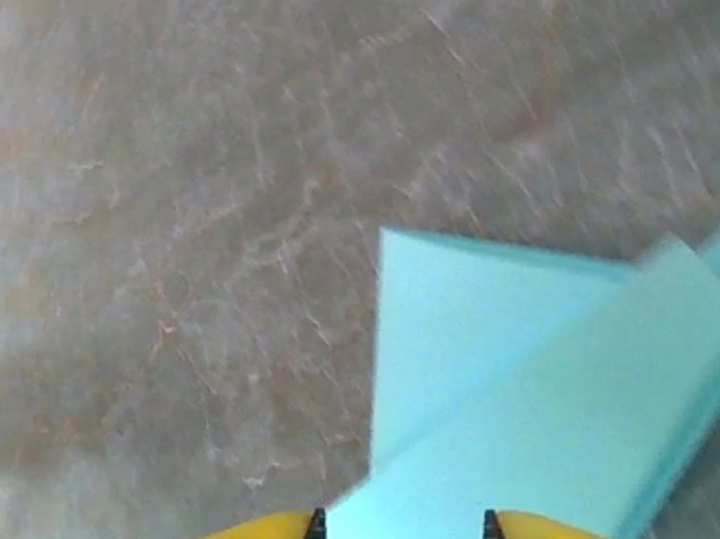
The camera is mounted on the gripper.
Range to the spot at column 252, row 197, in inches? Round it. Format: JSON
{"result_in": 9}
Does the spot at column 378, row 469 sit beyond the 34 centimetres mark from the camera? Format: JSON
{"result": false}
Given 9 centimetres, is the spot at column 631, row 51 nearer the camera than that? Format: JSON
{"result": false}
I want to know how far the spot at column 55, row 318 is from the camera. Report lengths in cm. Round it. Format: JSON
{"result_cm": 38}
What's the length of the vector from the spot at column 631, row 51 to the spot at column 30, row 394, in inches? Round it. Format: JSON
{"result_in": 15}
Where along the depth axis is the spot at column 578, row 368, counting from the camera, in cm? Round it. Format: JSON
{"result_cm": 13}
